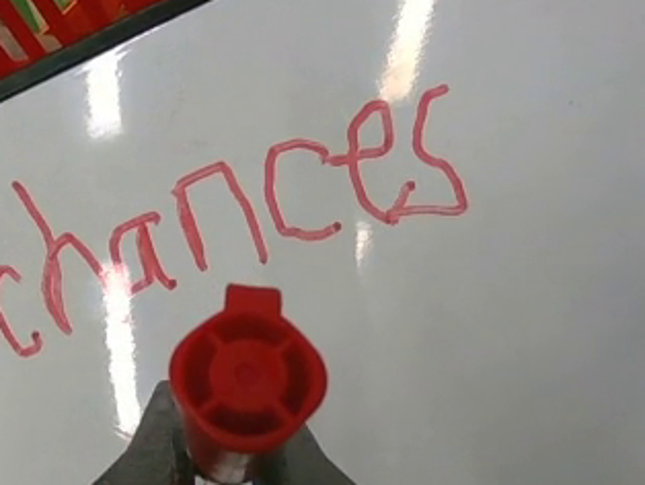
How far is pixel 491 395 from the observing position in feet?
0.726

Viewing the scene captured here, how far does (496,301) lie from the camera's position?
0.219m

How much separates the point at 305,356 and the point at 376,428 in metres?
0.153

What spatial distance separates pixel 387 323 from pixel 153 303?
0.064m

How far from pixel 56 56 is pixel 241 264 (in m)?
0.074

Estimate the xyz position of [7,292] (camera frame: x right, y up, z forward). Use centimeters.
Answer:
(-8.8, -1.4, 21.6)

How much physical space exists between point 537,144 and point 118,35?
113 millimetres

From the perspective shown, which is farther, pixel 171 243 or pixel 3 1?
pixel 3 1

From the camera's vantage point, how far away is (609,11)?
8.47 inches

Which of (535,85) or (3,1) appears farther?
(3,1)

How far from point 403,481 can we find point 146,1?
0.571 feet

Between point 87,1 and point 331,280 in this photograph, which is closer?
point 331,280

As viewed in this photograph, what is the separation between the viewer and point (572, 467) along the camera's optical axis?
0.729 feet

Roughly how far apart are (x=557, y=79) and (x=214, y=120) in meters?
0.089

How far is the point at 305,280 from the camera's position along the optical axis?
218 mm

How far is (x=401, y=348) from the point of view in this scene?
22.0 centimetres

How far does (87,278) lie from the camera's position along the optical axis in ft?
0.712

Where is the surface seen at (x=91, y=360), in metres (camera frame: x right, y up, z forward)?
(-0.065, -0.033, 0.218)

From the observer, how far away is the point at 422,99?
0.216 metres

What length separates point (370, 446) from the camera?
22.2cm

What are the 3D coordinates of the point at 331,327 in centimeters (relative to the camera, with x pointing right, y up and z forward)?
(0.2, -2.3, 21.9)
